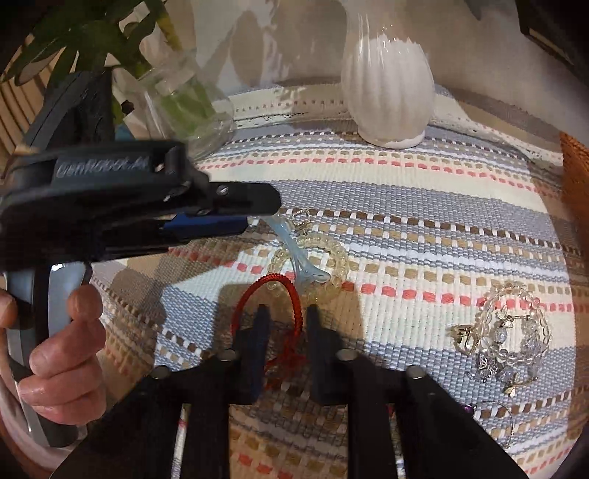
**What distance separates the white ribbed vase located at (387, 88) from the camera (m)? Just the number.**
0.136

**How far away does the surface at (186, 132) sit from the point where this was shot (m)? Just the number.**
0.268

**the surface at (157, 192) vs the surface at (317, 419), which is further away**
surface at (317, 419)

